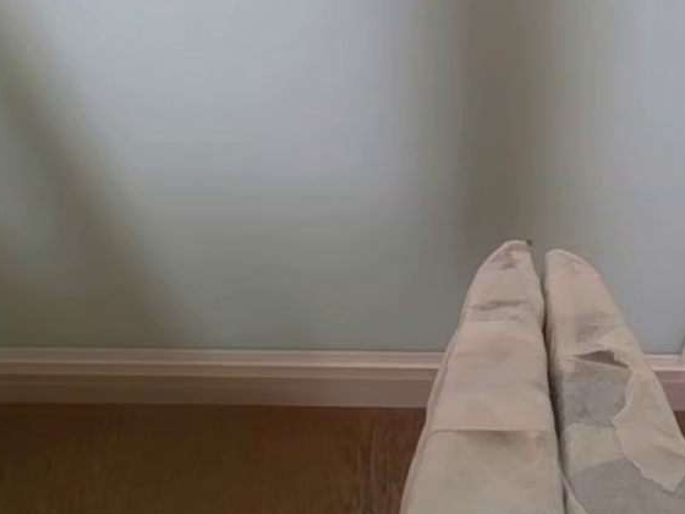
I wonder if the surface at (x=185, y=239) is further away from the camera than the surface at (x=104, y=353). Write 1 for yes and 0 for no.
0
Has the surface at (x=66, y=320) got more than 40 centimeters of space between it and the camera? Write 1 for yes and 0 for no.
1
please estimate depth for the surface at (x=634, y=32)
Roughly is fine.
Roughly 53 centimeters from the viewpoint.
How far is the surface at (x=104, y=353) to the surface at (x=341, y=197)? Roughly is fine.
Around 37 centimeters, point to point.
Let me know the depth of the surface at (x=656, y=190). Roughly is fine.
That's 63 centimeters.
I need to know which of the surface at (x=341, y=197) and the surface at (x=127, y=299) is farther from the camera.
the surface at (x=127, y=299)
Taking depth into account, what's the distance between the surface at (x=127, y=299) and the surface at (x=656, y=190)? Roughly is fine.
Around 51 centimeters.
